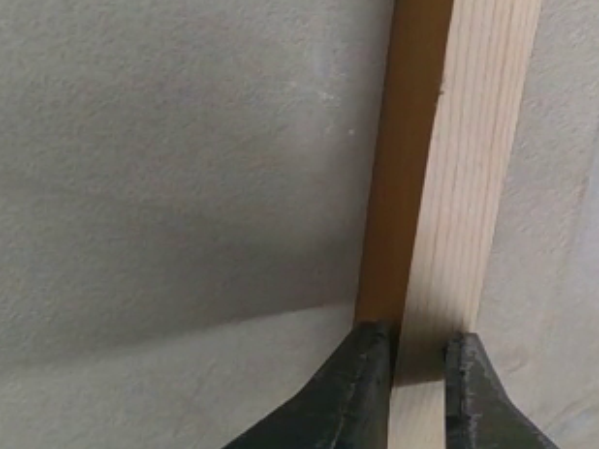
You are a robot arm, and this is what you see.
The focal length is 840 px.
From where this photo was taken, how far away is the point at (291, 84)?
The camera is 13.5 centimetres from the point at (291, 84).
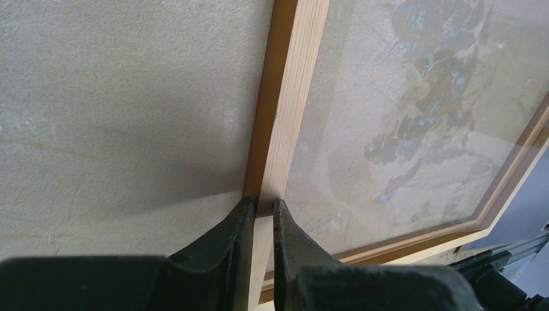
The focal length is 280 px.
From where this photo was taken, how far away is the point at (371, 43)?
The camera is 15.1 centimetres from the point at (371, 43).
